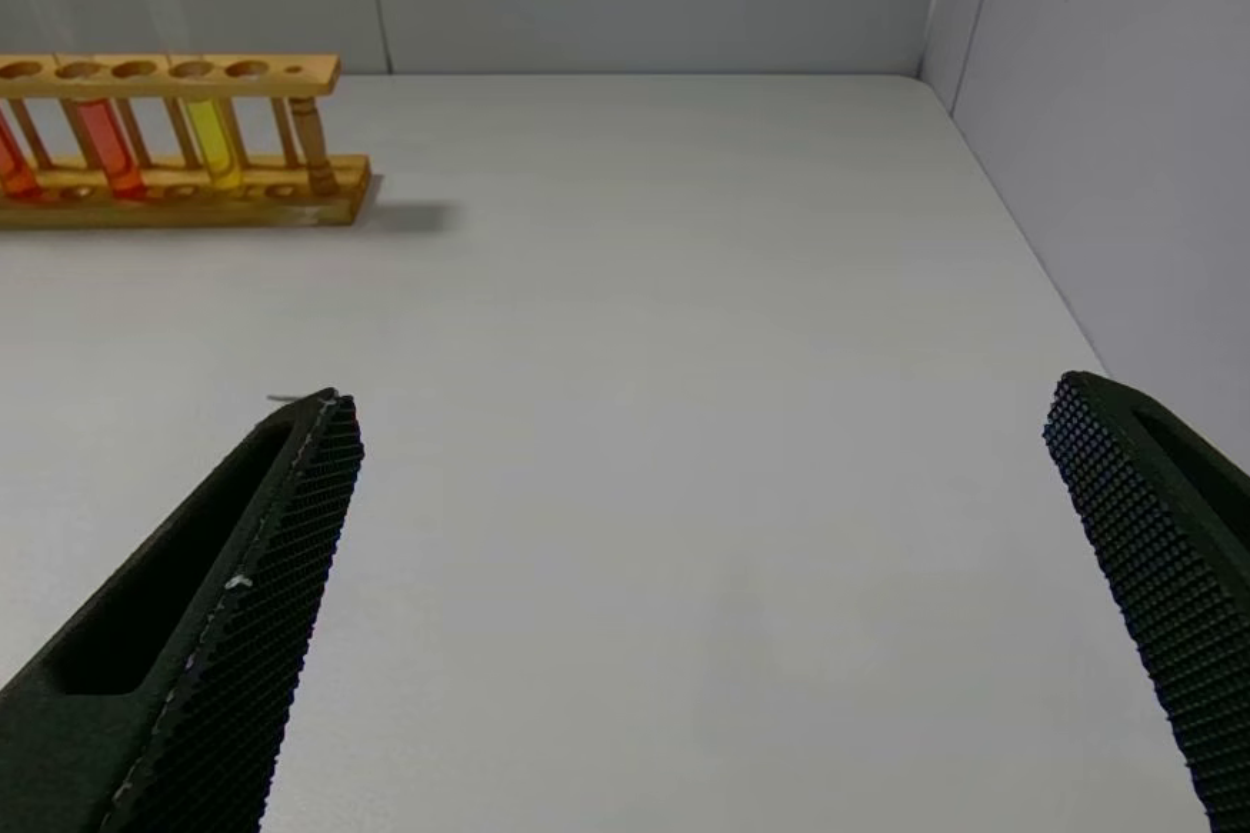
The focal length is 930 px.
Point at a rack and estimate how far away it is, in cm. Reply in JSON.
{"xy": [67, 182], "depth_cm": 55.2}
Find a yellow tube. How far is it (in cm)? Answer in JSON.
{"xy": [212, 139], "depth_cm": 56.4}
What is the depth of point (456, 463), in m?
0.400
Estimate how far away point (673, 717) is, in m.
0.301
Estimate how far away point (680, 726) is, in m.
0.299
